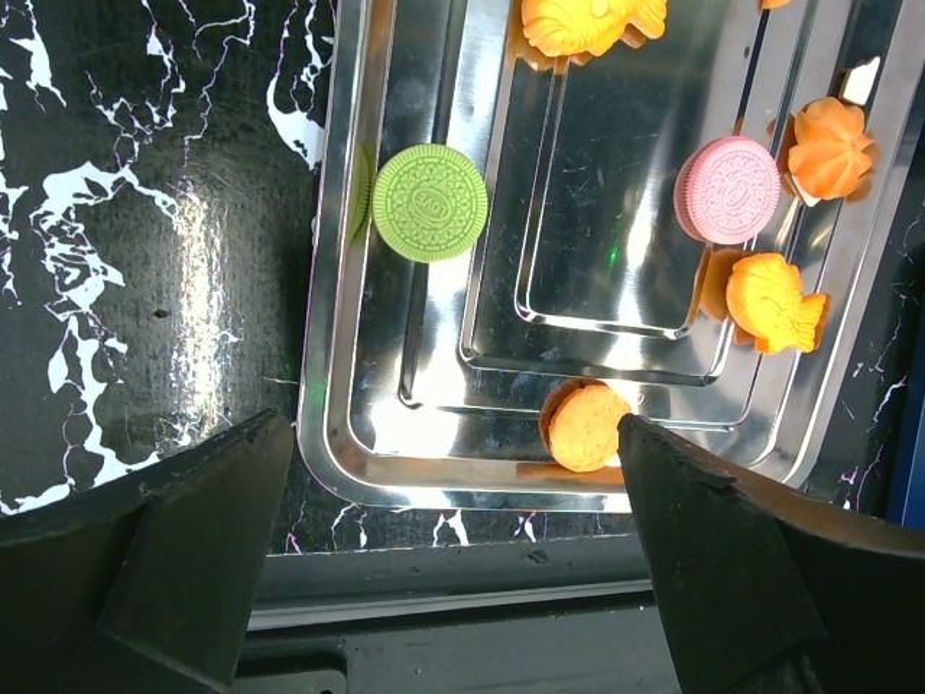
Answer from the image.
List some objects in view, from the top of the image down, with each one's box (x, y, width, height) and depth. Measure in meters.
- metal tray: [298, 0, 627, 512]; 0.242 m
- orange flower-shaped cake: [788, 97, 86, 103]; 0.241 m
- pink round cookie: [675, 136, 105, 108]; 0.242 m
- green round cookie: [373, 145, 116, 118]; 0.213 m
- orange fish-shaped cake: [727, 253, 101, 101]; 0.246 m
- round orange cookie: [548, 385, 82, 88]; 0.255 m

